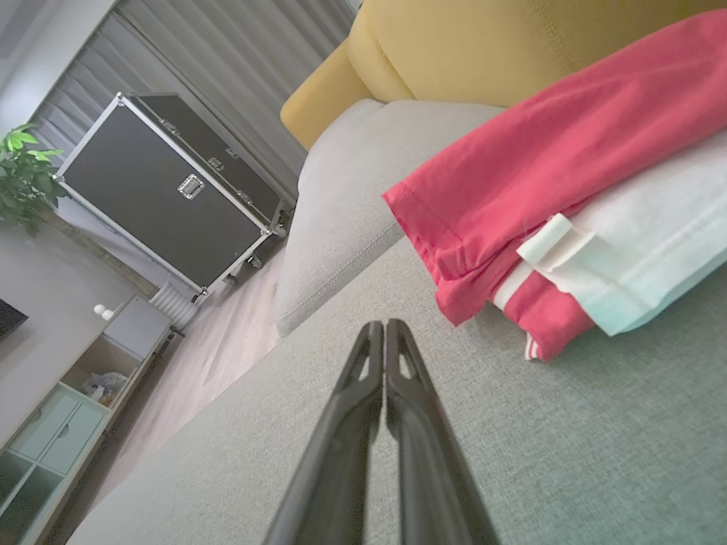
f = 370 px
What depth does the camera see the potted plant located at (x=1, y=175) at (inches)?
99.8 in
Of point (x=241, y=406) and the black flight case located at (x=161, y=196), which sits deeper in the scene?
the black flight case located at (x=161, y=196)
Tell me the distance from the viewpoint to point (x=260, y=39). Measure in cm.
315.4 cm
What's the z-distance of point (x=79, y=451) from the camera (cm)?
186.7 cm
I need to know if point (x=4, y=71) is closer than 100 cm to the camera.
no
